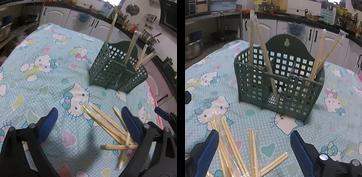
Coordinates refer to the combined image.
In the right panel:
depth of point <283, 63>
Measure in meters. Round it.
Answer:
approx. 0.29 meters
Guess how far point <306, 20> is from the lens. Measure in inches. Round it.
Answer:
approx. 44 inches
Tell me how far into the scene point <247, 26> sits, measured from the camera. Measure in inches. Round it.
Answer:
approx. 53 inches
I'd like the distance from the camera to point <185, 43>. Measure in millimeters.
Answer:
approx. 768 millimeters
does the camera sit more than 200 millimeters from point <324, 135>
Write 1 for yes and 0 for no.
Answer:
1
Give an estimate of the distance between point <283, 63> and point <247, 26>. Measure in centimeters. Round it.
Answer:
approx. 131 centimeters
